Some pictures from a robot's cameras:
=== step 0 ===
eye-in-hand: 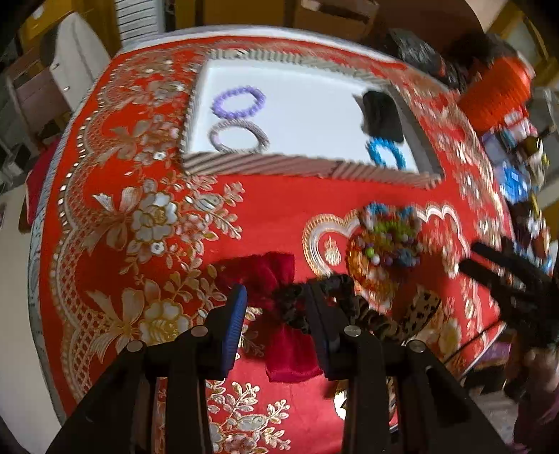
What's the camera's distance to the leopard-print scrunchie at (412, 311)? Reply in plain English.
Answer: The leopard-print scrunchie at (412, 311) lies at roughly 17.9 cm from the camera.
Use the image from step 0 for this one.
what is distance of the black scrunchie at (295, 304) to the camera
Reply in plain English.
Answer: The depth of the black scrunchie at (295, 304) is 15.2 cm.
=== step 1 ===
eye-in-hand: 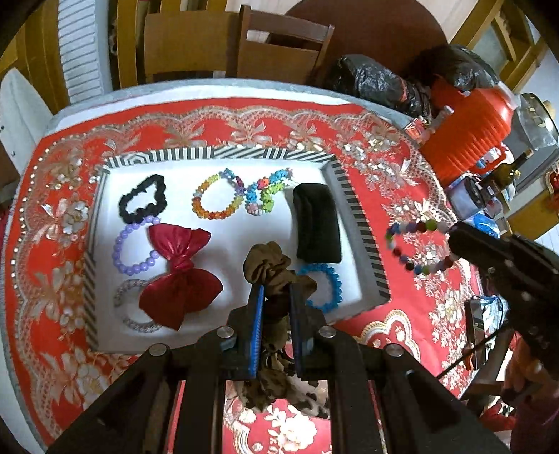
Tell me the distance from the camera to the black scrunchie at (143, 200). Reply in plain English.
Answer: The black scrunchie at (143, 200) has a depth from the camera of 23.2 cm.
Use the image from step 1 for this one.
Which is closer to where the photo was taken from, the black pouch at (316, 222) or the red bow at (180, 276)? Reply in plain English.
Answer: Between the black pouch at (316, 222) and the red bow at (180, 276), the one that comes first in depth is the red bow.
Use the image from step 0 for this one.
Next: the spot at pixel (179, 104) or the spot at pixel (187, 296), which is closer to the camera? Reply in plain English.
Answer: Of the two, the spot at pixel (179, 104) and the spot at pixel (187, 296), the one nearest the camera is the spot at pixel (187, 296).
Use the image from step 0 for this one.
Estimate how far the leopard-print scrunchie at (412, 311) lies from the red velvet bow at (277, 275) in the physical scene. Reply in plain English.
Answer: The segment joining the red velvet bow at (277, 275) and the leopard-print scrunchie at (412, 311) has a length of 14.4 cm.
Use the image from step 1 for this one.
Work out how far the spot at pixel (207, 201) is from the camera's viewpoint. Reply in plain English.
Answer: The spot at pixel (207, 201) sits 25.8 cm from the camera.
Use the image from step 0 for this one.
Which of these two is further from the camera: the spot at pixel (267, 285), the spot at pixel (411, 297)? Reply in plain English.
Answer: Between the spot at pixel (267, 285) and the spot at pixel (411, 297), the object deeper in the scene is the spot at pixel (411, 297).
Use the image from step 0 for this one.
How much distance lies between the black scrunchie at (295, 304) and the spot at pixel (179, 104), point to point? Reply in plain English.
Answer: A straight line from the black scrunchie at (295, 304) to the spot at pixel (179, 104) would be 27.7 cm long.
